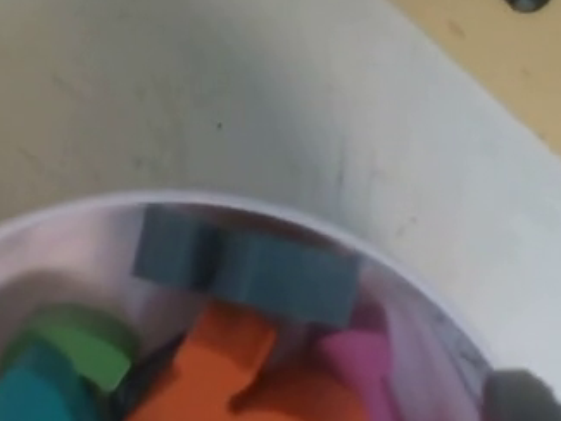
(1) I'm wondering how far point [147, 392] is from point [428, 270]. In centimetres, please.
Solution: 5.8 cm.
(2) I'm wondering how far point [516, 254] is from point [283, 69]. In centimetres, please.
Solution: 5.7 cm.
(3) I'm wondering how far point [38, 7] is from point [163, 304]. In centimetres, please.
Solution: 5.9 cm.
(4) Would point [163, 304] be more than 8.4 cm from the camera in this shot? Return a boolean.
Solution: True
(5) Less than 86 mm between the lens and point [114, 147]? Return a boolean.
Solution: False
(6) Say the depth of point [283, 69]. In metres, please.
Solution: 0.191 m.
